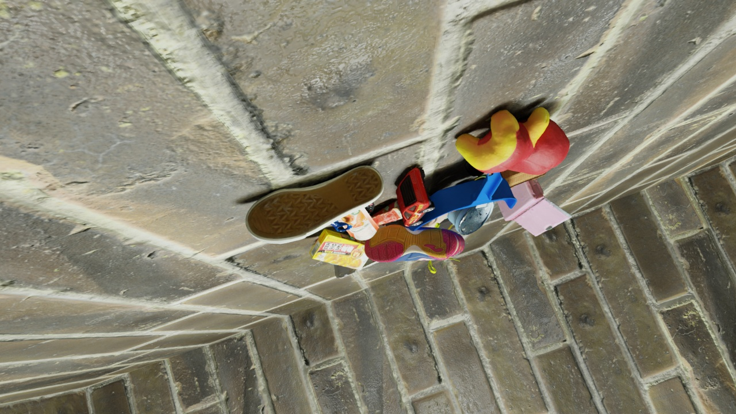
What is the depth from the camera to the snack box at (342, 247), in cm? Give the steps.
Edge pixels: (314, 244), (368, 259)
Real span across the line of sight: about 13.6 cm
Span in the image = sqrt((368 - 314)^2 + (259 - 244)^2) = 56 px
Focal length: about 530 px
Distance from the camera = focal length * real span / span in the image = 530 * 13.6 / 56 = 128.7 cm
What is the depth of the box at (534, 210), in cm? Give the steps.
Edge pixels: (511, 187), (550, 228)
Real span across the line of sight: about 15.5 cm
Span in the image = sqrt((550 - 511)^2 + (228 - 187)^2) = 57 px
Distance from the camera = focal length * real span / span in the image = 530 * 15.5 / 57 = 144.1 cm
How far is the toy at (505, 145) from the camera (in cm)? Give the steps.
Edge pixels: (456, 147), (568, 138)
Real span across the line of sight: about 19.7 cm
Span in the image = sqrt((568 - 456)^2 + (147 - 138)^2) = 112 px
Distance from the camera = focal length * real span / span in the image = 530 * 19.7 / 112 = 93.2 cm
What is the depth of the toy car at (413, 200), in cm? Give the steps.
Edge pixels: (406, 173), (419, 220)
Real span across the line of sight: about 9.8 cm
Span in the image = sqrt((419 - 406)^2 + (220 - 173)^2) = 49 px
Distance from the camera = focal length * real span / span in the image = 530 * 9.8 / 49 = 106.0 cm
